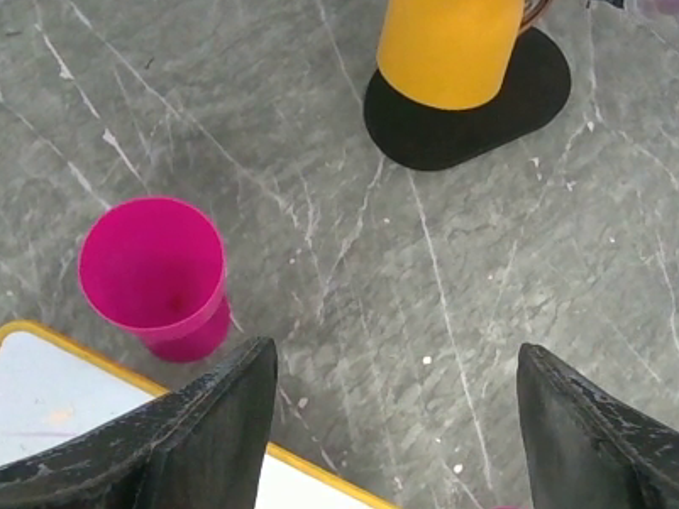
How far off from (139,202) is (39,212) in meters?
0.200

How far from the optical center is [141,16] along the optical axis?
63.3 cm

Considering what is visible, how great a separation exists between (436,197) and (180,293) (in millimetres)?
247

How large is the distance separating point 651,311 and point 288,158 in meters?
0.371

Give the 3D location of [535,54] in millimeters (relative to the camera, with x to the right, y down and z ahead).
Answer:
(197, -201, 654)

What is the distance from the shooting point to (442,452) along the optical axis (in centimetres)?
55.1

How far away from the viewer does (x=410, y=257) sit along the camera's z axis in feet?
1.957

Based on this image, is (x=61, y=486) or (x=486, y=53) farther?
(x=486, y=53)

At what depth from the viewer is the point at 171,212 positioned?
1.401 feet

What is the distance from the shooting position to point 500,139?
63.0cm

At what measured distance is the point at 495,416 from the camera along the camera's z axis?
22.21 inches

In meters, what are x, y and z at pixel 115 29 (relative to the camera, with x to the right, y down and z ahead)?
(-0.202, -0.205, 0.626)

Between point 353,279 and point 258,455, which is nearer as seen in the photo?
point 258,455

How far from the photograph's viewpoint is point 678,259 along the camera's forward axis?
2.061 feet

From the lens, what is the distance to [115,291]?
44.2 cm

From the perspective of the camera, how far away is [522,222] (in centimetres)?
61.9

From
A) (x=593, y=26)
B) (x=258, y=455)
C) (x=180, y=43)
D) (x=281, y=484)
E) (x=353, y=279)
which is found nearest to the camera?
(x=258, y=455)

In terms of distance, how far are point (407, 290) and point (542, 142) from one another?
0.687 ft

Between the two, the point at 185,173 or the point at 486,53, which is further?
the point at 185,173

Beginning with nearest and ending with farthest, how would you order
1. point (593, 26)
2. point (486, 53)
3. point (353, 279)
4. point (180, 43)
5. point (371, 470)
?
point (486, 53) → point (371, 470) → point (353, 279) → point (180, 43) → point (593, 26)

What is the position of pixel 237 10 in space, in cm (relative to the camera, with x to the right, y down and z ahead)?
(-9.5, -23.2, 64.6)

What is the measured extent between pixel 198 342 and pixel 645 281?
41.7 centimetres

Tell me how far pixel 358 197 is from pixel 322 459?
0.231 meters
